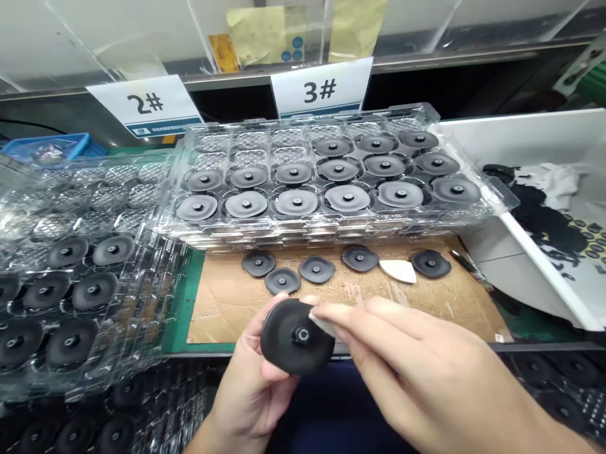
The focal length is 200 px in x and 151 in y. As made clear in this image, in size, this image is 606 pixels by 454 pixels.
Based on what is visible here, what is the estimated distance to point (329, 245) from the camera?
1.248 feet

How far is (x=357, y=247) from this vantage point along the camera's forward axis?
0.39 meters

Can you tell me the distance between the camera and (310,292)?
35.3cm

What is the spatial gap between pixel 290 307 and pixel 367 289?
0.24 metres

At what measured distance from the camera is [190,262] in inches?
14.85

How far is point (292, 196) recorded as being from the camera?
29.4 centimetres

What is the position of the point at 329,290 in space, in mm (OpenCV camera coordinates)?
(45, 150, 353)

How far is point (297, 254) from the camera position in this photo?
1.281 ft

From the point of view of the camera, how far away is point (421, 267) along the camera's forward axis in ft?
1.21

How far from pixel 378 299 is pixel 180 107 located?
0.64m

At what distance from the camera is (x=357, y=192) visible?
29.6 cm

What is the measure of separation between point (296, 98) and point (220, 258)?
516 millimetres

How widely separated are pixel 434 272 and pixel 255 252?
1.054ft

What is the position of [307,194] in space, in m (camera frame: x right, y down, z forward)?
(0.006, -0.064, 0.294)

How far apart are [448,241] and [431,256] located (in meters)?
0.06

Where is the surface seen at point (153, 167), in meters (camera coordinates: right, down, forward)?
(-0.310, -0.165, 0.376)

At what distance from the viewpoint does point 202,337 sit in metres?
0.31

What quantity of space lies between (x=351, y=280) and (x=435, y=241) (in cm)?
19.5

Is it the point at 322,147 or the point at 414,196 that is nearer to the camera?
the point at 414,196
